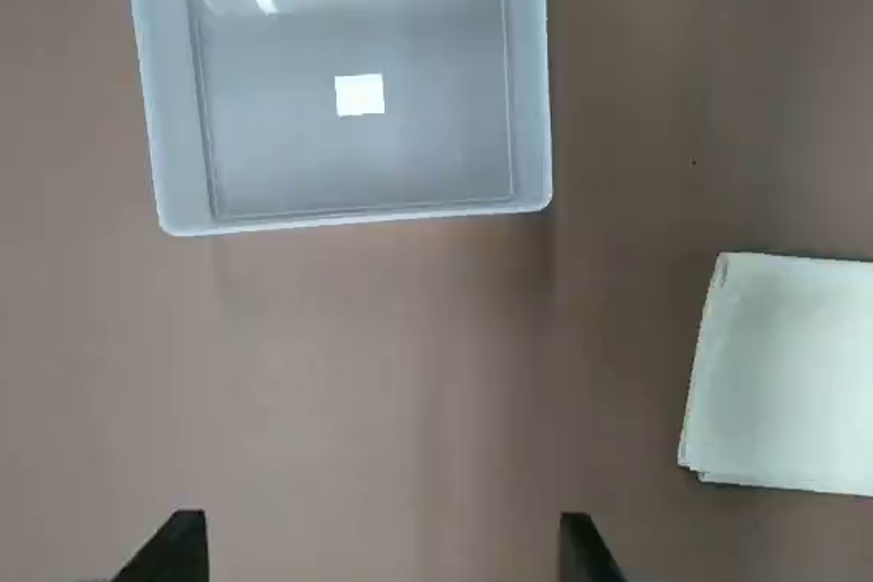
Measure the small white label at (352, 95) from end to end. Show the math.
True span ≈ 4.6 cm
Edge pixels: (335, 95), (383, 95)
Span in pixels = 383 - 335 = 48 px
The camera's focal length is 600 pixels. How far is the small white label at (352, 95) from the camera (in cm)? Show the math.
Distance from the camera = focal length × true span / span in pixels = 600 × 4.6 / 48 = 57.5 cm
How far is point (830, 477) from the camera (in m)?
0.627
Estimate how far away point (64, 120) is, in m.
0.569
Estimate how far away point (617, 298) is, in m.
0.604
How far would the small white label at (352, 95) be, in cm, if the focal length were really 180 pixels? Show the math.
Distance from the camera = focal length × true span / span in pixels = 180 × 4.6 / 48 = 17.2 cm
